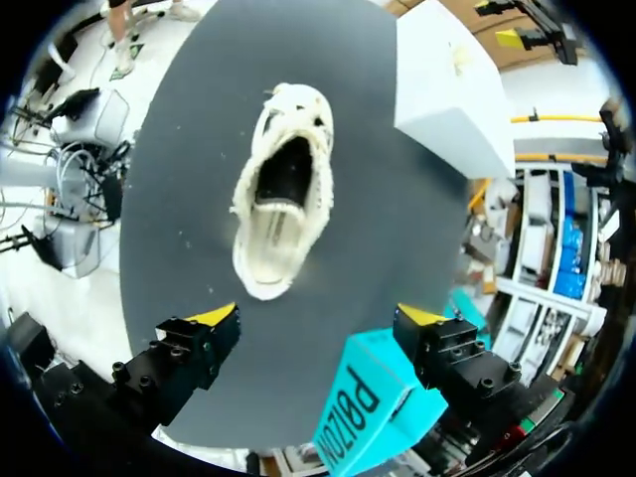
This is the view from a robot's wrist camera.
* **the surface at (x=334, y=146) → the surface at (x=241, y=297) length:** 25.0 cm.
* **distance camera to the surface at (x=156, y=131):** 18.9 cm.
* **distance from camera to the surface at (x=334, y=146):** 28.8 cm.
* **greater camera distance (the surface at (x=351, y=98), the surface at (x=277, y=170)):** The surface at (x=351, y=98).
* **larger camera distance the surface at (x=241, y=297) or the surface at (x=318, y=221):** The surface at (x=241, y=297).
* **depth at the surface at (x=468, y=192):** 44.4 cm.
